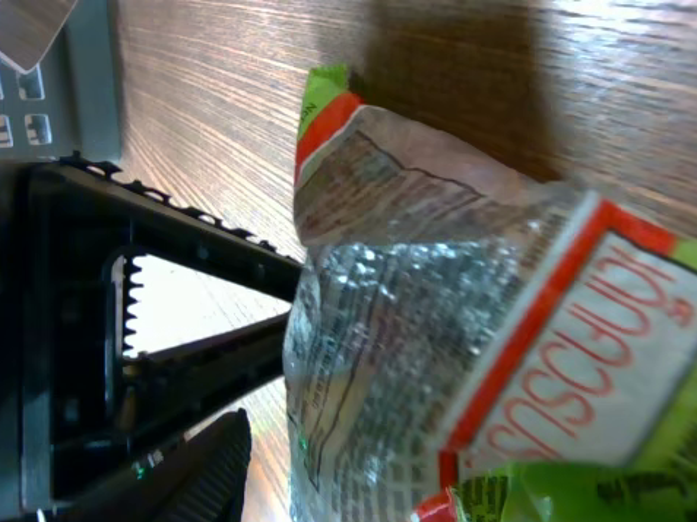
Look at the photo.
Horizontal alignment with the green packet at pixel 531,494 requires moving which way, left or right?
The answer is right.
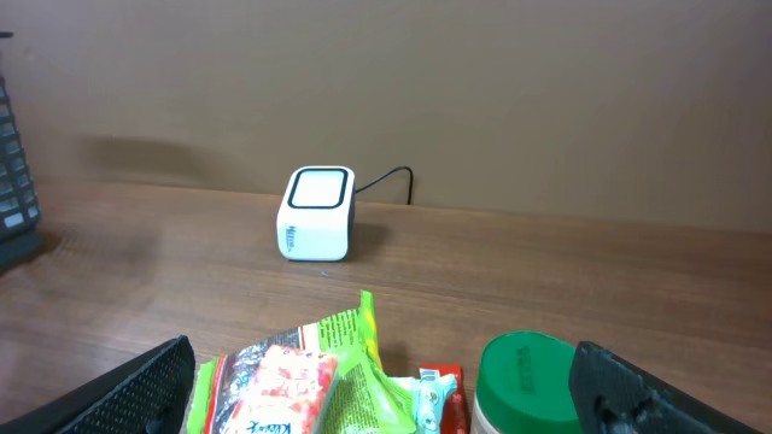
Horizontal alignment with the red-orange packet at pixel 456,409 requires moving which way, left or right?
The answer is right.
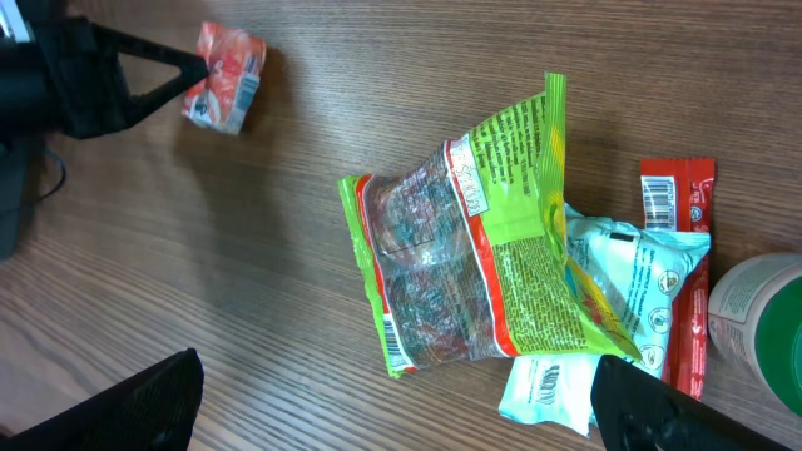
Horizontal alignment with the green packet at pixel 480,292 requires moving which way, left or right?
The answer is right.
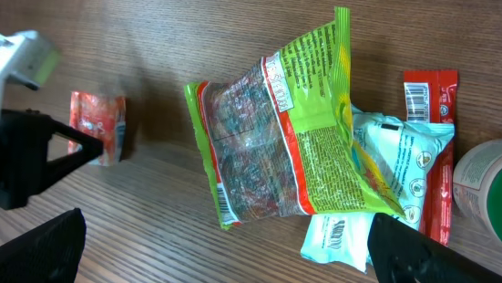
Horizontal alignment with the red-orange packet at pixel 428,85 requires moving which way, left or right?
The answer is right.
